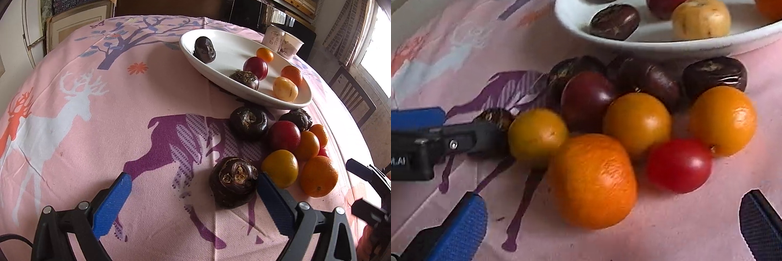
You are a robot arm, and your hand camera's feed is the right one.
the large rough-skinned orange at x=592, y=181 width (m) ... 0.038
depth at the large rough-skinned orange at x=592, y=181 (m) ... 0.137
